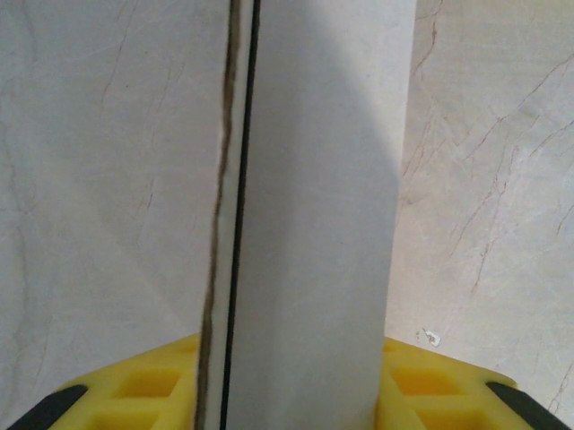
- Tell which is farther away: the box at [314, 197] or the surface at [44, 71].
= surface at [44, 71]
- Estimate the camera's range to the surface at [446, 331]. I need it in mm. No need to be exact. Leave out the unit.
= 184
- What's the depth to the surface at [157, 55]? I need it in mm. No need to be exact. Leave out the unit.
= 190
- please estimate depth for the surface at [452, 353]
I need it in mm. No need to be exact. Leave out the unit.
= 184
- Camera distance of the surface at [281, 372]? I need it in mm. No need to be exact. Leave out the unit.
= 55
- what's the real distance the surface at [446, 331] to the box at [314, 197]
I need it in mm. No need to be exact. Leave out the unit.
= 166
